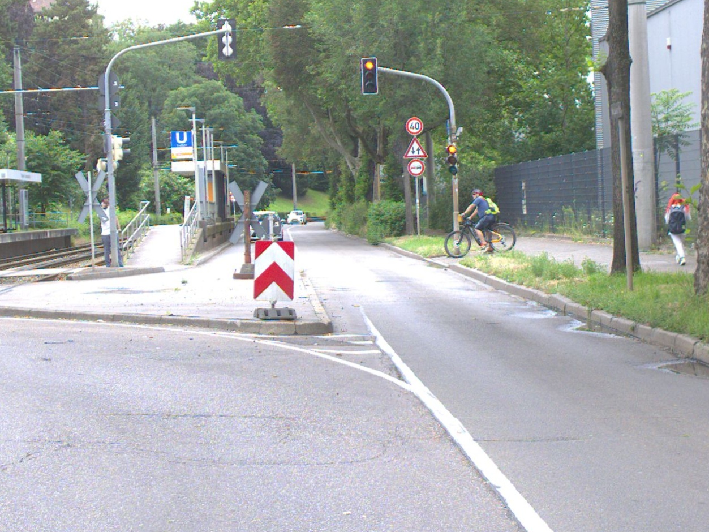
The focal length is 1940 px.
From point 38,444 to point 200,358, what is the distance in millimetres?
7423

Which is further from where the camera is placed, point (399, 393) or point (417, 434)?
point (399, 393)

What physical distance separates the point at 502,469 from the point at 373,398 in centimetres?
421

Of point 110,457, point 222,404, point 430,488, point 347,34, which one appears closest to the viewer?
point 430,488

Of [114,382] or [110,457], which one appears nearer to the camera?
[110,457]

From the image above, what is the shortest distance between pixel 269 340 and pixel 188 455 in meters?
10.6

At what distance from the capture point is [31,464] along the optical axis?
1143 centimetres

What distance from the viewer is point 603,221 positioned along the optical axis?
55.5m

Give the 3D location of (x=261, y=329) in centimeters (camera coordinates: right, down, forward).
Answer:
(-115, 78, 2383)

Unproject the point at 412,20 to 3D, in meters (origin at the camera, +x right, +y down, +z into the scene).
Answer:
(2.04, -8.55, 67.80)

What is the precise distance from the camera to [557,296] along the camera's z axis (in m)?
31.4

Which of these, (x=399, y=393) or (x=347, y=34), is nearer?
(x=399, y=393)

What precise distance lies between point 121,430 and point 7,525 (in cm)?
392

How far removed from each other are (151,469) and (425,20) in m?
58.2

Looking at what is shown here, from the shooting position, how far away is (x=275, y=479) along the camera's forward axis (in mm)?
11042

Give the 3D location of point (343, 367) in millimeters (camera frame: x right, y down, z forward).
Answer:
(-108, 977, 18762)

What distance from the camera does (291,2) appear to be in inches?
3076

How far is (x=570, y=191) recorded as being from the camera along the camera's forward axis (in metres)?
62.6

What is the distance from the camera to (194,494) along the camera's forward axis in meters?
10.2

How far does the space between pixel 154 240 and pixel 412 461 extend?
4624 cm

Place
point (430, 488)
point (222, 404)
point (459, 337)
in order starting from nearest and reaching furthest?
point (430, 488) → point (222, 404) → point (459, 337)

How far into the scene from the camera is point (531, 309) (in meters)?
29.9

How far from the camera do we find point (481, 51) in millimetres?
69146
